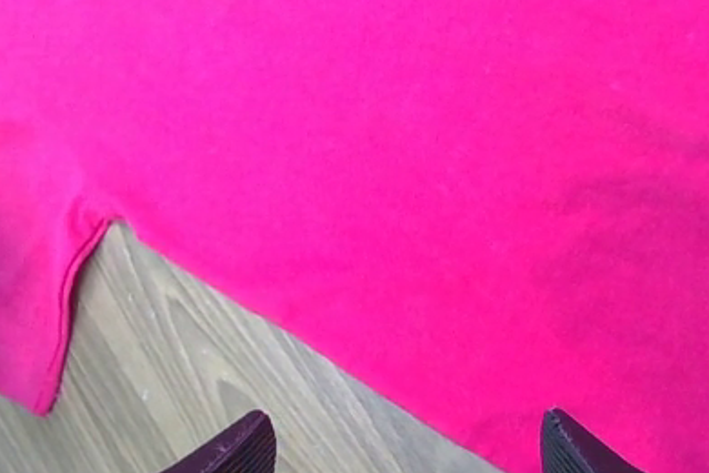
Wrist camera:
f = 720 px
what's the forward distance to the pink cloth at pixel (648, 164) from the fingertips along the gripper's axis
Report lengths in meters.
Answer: 0.105
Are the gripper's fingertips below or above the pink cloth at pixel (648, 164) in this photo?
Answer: below
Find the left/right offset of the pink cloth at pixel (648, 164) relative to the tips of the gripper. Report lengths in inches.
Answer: right 3.0
